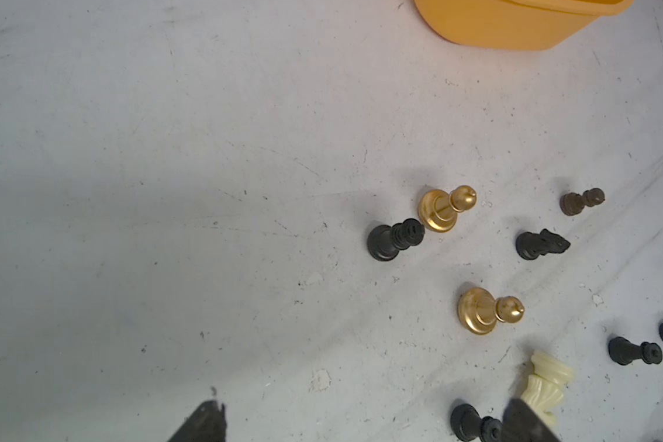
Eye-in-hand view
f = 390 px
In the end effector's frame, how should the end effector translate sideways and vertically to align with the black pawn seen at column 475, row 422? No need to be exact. Right 6 cm; down 11 cm.
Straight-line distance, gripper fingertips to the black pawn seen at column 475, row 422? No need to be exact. 14 cm.
